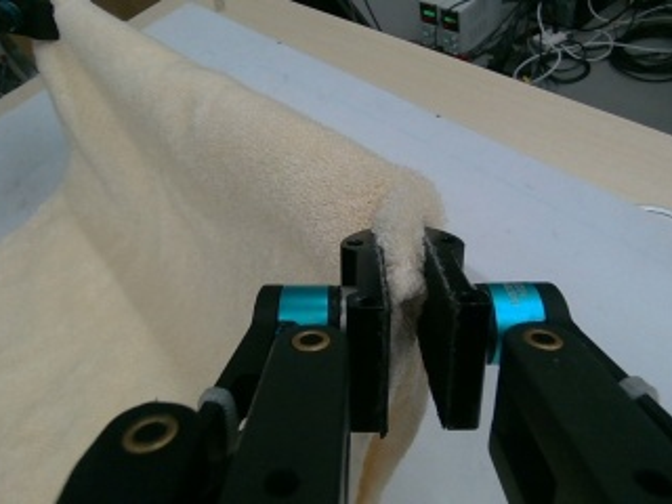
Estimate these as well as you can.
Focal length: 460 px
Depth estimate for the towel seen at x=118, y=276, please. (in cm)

about 29.6 cm

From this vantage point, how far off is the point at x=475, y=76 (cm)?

about 35.5 cm

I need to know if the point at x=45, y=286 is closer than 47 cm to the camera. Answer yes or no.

yes

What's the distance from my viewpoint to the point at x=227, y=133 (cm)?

about 19.6 cm

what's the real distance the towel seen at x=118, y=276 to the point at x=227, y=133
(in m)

about 0.152 m

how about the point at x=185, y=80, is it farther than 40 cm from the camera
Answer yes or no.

no

